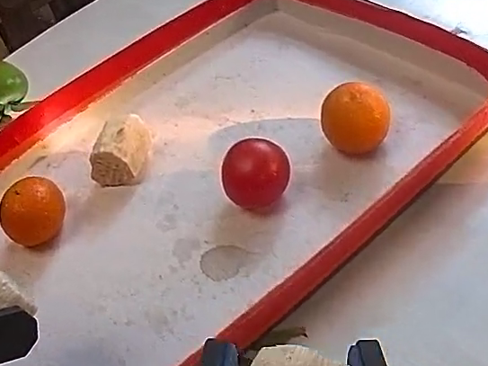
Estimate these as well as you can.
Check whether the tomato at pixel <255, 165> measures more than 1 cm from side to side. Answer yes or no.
Yes.
